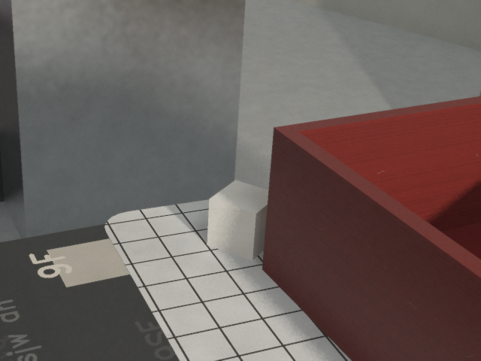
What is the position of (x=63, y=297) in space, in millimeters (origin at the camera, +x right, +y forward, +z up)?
(-80, 374, -53)

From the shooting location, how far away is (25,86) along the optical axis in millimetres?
1917

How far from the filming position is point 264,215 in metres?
0.410

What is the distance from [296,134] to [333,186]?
39 millimetres

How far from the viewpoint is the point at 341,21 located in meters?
4.306

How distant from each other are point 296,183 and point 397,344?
0.085 meters

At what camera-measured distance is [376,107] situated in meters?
3.184

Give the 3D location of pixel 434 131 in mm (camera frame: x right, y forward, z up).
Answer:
(96, 410, 24)

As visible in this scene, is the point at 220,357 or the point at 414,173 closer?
the point at 220,357

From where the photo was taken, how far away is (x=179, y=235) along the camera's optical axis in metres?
0.430

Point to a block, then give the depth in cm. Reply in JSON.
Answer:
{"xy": [238, 219], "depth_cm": 40.7}

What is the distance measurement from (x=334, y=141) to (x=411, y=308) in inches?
4.10

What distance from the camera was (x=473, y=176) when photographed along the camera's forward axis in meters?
0.438

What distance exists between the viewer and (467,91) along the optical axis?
11.227 ft

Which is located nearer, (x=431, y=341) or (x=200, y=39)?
(x=431, y=341)

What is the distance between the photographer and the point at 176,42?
204.2 centimetres

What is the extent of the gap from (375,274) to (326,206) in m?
0.038
